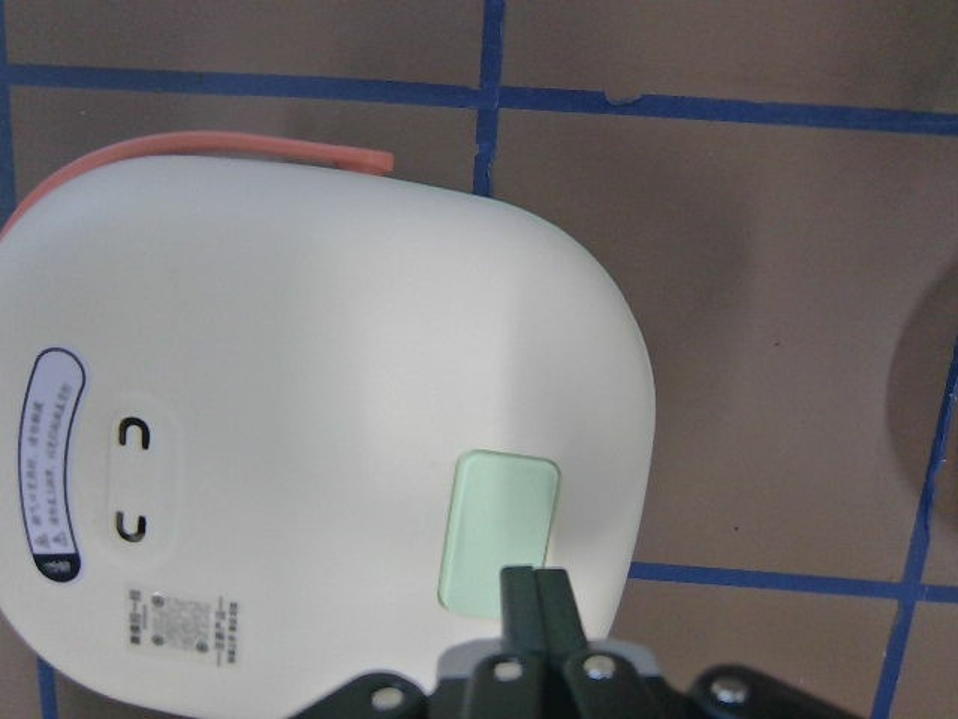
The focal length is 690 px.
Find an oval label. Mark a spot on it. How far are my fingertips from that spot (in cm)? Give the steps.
Where the fingertips would meet: pixel (534, 615), depth ≈ 16.0 cm
Oval label: pixel (50, 466), depth ≈ 17.4 cm
Forward = object depth − fingertip depth = 17.4 − 16.0 = 1.4 cm
Right of the fingertips ≈ -12.1 cm
Down from the fingertips ≈ -3.2 cm
Distance = √(forward² + right² + down²) = √(1.4² + (-12.1)² + (-3.2)²) = 12.6 cm
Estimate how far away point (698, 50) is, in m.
0.32
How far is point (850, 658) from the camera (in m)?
0.38
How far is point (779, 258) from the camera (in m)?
0.34
